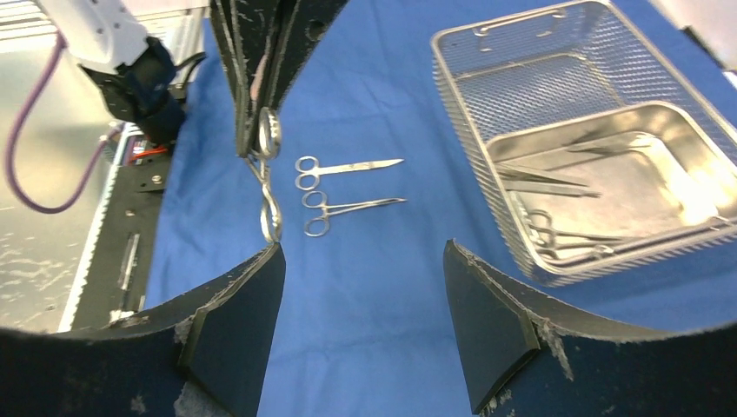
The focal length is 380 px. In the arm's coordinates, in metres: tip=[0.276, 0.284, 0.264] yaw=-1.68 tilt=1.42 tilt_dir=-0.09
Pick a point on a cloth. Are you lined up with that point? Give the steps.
Cloth: pixel (364, 360)
Going straight down, the gripper lands at: (382, 356)
Error right in the image ≈ -0.018 m
Error up in the image ≈ -0.004 m
Image right, in the arm's axes = (cos(yaw), sin(yaw)) = (cos(-1.68), sin(-1.68)) = (-0.109, -0.994)
Image up, in the arm's axes = (-sin(yaw), cos(yaw)) = (0.994, -0.109)
Move = error right × image right + error up × image up = -0.018 × (-0.109, -0.994) + (-0.004) × (0.994, -0.109) = (-0.002, 0.018) m
New position = tip + move = (0.276, 0.284) + (-0.002, 0.018) = (0.274, 0.302) m
Length of the move = √((-0.002)² + 0.018²) = 0.018 m
Lined up (within 0.02 m)? 0.018 < 0.02, so yes
